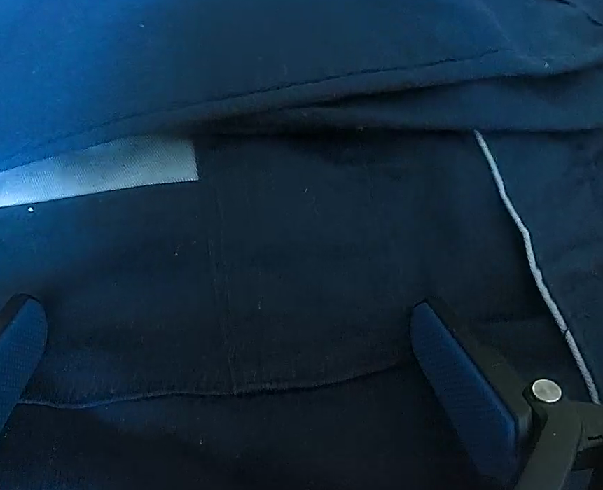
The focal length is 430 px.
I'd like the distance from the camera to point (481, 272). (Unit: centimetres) About 11.8cm.
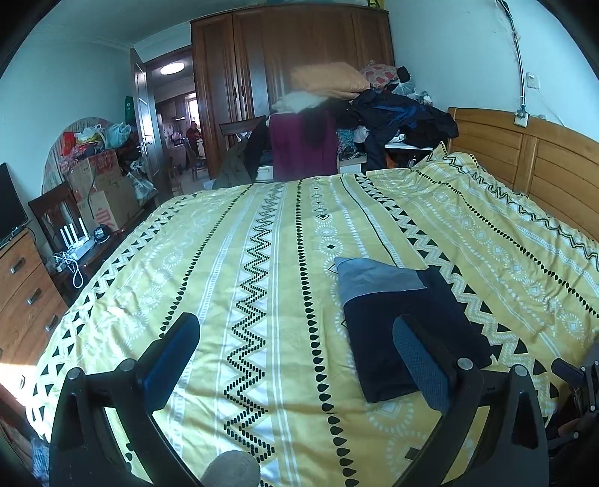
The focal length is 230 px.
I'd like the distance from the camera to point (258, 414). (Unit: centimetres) About 29.7cm.
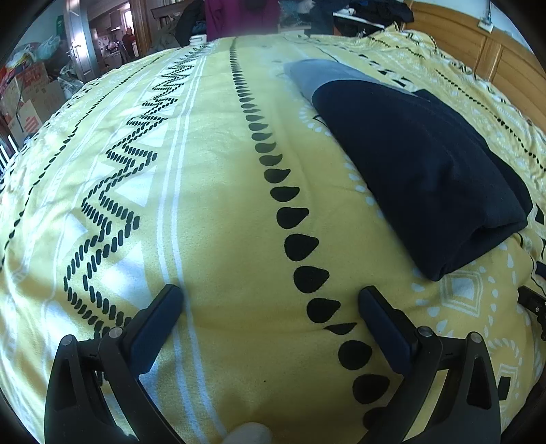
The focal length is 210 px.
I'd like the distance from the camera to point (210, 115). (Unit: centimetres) About 20.5cm.
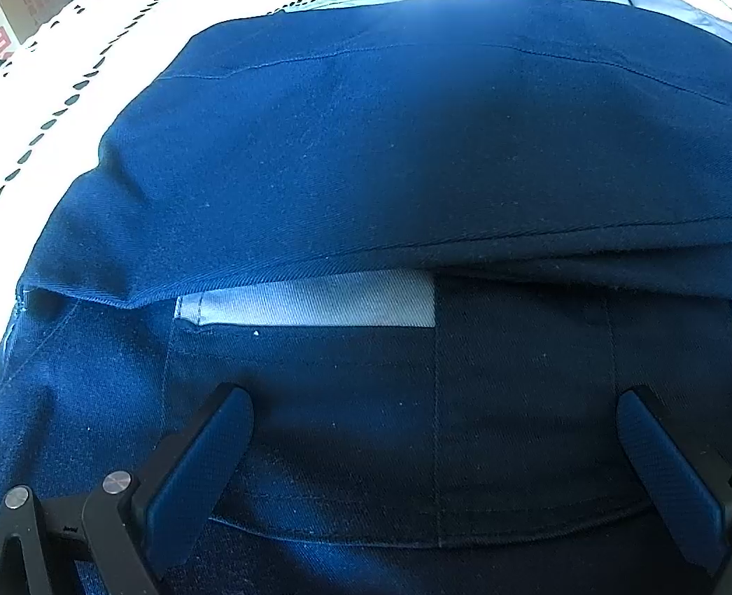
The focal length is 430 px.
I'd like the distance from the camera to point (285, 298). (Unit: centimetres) About 12.3cm.
